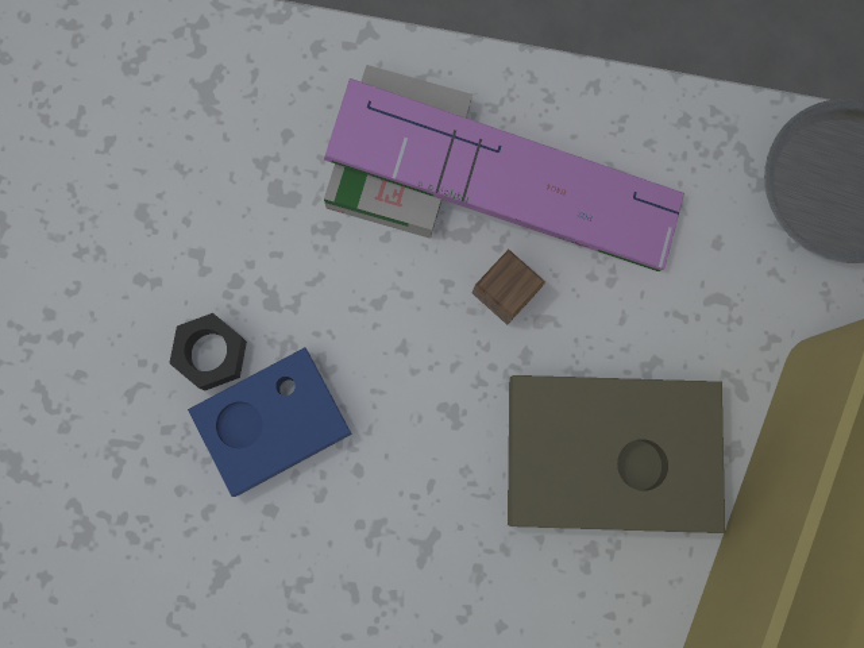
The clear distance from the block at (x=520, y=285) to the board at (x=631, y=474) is 2.6 centimetres.
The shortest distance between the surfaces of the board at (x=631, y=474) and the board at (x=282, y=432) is 7.7 centimetres.
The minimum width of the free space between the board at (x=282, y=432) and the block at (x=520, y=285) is 8.6 centimetres.
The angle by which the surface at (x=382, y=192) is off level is 0°.
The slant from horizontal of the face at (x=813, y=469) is 90°.
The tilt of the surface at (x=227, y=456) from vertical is 90°.
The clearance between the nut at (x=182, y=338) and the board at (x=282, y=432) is 0.4 centimetres.
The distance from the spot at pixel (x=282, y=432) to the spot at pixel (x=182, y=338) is 6.7 centimetres.
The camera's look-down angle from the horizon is 81°.
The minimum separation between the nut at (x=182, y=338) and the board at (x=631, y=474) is 13.2 centimetres.
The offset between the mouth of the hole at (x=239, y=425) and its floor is 0.6 centimetres.
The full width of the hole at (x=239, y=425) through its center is 2.2 centimetres.
